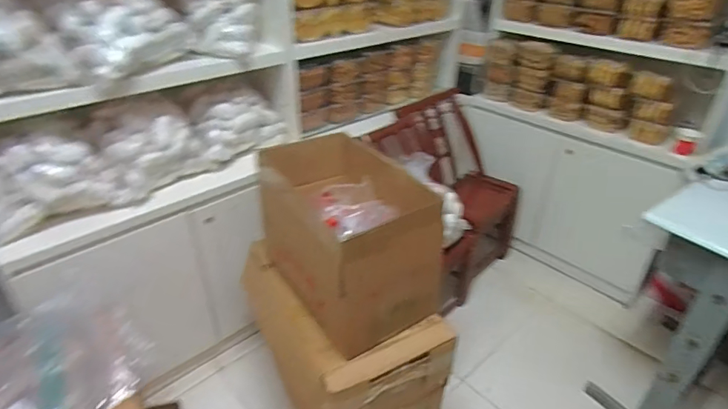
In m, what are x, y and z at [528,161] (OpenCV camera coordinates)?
(0.705, -0.185, 1.929)

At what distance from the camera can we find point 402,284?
101.2cm

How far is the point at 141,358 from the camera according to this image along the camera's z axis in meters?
0.924

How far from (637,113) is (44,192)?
182.3 cm

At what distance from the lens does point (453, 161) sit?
196.7 cm

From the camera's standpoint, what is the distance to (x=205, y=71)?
4.349 ft

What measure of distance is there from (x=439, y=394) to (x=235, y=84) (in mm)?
1081

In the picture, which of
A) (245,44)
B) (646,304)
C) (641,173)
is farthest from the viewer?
(646,304)

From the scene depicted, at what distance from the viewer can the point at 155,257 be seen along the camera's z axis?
4.217 ft

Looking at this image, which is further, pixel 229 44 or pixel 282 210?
pixel 229 44

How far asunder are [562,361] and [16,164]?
1.723 meters

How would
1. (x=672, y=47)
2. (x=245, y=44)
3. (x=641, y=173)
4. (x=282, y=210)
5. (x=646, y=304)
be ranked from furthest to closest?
1. (x=646, y=304)
2. (x=641, y=173)
3. (x=672, y=47)
4. (x=245, y=44)
5. (x=282, y=210)

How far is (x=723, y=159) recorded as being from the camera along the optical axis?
1.254 m

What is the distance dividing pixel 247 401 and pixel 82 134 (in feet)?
3.058

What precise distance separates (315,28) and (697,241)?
4.041ft

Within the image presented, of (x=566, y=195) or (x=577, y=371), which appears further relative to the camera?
(x=566, y=195)

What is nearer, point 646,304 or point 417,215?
point 417,215

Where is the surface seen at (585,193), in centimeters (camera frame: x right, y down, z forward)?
(88.2, -4.6, 180.0)

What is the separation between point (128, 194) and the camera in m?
1.204

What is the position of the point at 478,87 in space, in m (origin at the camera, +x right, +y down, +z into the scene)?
(0.499, -0.509, 1.967)

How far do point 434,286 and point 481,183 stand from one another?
104.0 centimetres

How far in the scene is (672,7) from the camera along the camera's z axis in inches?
56.95

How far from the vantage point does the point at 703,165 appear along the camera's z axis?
50.40 inches
